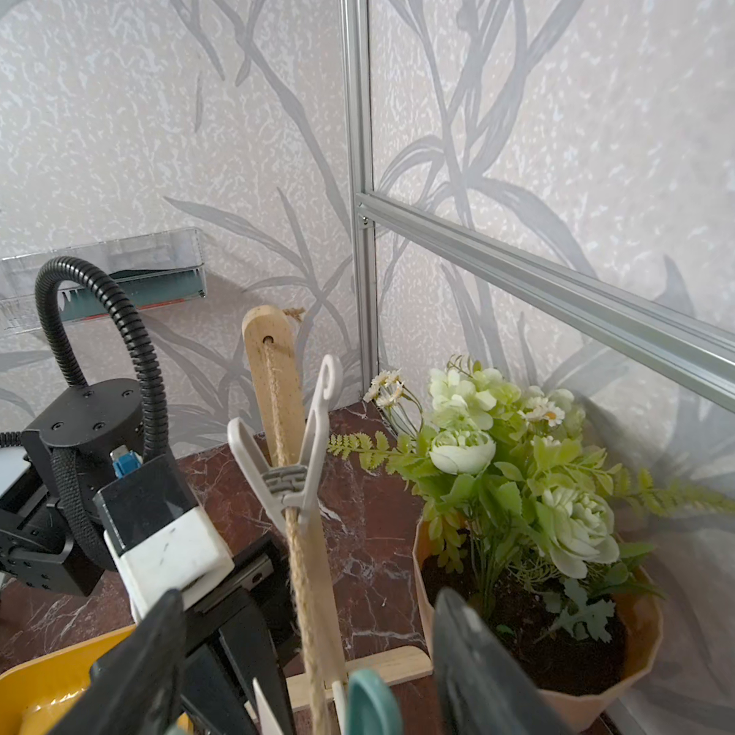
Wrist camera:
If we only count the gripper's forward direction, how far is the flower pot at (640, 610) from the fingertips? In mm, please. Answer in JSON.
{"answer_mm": 170}

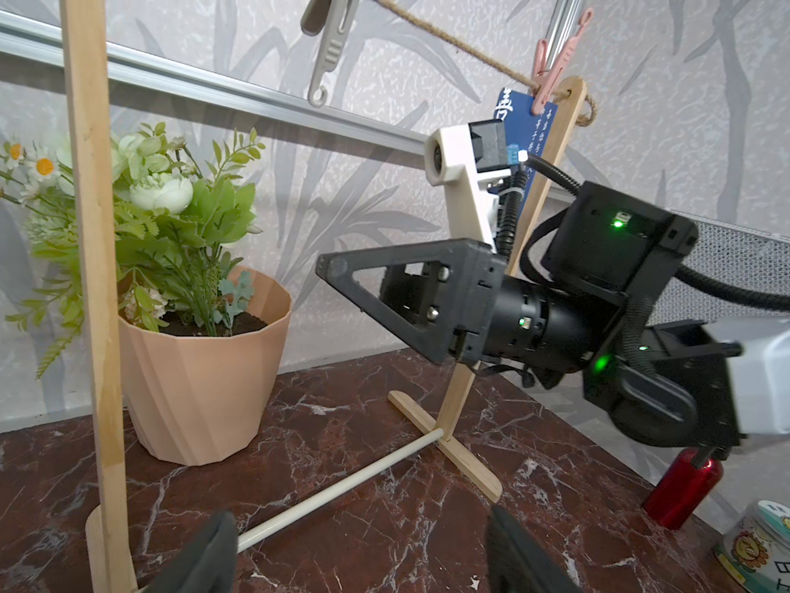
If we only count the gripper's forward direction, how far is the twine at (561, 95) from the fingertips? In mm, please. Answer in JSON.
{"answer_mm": 360}

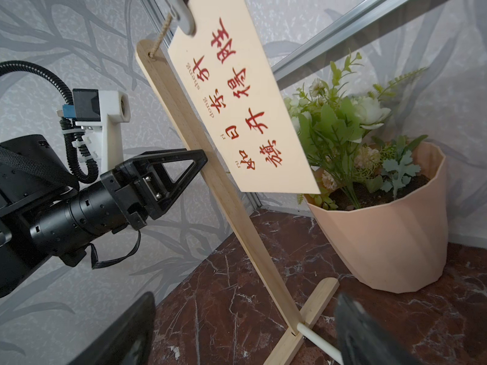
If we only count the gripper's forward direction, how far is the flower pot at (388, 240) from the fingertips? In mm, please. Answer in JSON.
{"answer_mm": 157}

